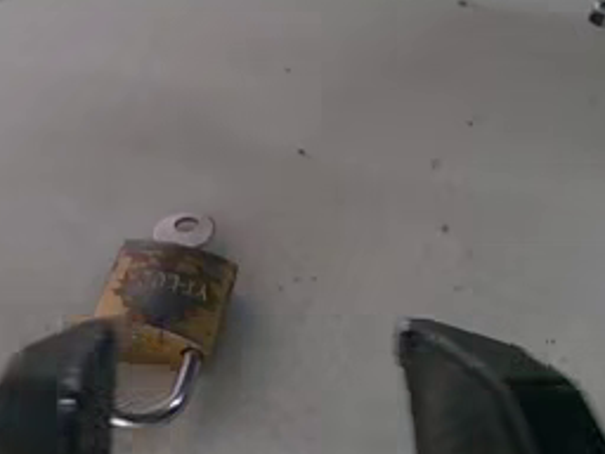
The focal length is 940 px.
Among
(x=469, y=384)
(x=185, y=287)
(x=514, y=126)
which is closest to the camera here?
(x=469, y=384)

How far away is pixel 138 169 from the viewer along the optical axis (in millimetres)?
218

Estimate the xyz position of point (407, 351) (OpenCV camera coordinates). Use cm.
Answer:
(1.2, 1.4, 10.7)

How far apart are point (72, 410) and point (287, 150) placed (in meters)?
0.161

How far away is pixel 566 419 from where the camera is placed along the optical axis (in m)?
0.076

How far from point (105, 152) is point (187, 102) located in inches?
1.14

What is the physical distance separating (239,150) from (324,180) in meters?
0.022

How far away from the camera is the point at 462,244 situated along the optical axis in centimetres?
21.3

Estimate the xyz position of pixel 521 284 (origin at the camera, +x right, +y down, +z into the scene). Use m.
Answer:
(0.046, 0.013, 0.207)

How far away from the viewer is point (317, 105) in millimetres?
245

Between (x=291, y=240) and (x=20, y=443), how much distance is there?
0.458ft

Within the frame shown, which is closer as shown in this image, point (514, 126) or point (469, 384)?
point (469, 384)

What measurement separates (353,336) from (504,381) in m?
0.112

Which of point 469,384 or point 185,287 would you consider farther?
point 185,287

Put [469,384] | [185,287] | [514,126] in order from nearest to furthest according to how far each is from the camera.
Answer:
[469,384] < [185,287] < [514,126]

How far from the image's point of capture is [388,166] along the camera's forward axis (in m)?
0.231

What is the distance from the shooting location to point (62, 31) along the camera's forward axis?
255 millimetres

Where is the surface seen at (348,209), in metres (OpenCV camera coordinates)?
(0.010, -0.004, 0.217)

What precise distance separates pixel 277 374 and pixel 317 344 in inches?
0.46

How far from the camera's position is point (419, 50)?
0.269 metres

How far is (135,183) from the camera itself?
214mm

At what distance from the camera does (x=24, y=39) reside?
0.250 m
